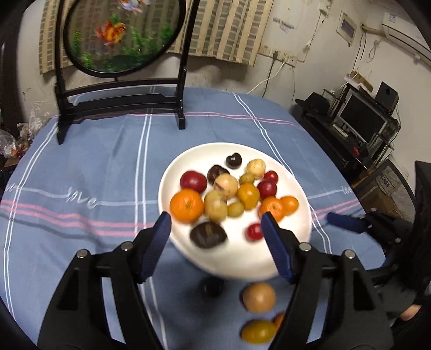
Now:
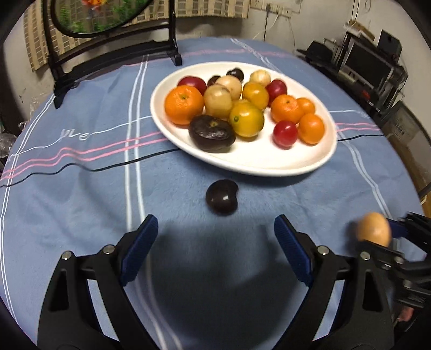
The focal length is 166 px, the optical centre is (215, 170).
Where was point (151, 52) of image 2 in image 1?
[157, 106]
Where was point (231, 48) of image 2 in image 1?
[234, 112]
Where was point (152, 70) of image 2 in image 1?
[155, 132]
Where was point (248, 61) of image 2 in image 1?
[247, 134]
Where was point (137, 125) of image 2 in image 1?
[143, 209]
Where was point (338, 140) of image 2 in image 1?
[313, 230]
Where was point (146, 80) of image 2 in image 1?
[150, 146]
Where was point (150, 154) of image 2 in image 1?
hidden
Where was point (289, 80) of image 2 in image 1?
[281, 168]
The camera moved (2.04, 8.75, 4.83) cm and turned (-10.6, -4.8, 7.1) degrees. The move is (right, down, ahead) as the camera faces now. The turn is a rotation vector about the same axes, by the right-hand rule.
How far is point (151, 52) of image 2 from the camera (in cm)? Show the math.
Match in image 1: (157, 106)
Lens distortion: too large to triangulate
Depth ≈ 33.2 cm
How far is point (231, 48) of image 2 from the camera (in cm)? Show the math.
Match in image 1: (234, 112)
Lens distortion: too large to triangulate
Depth ≈ 39.4 cm
